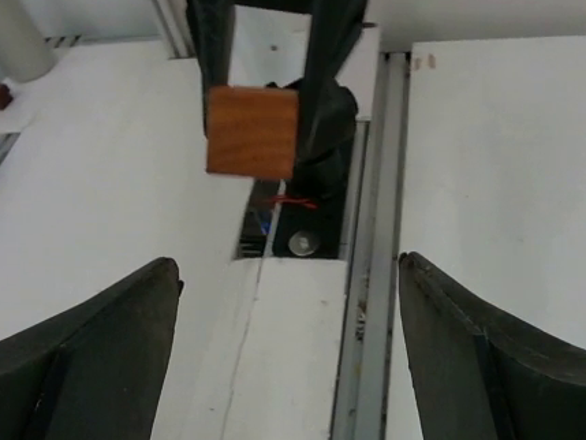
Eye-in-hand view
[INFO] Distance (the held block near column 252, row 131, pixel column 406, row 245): 15.0 in.
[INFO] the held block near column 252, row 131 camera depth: 7.4 in.
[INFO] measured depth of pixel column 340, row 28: 7.9 in.
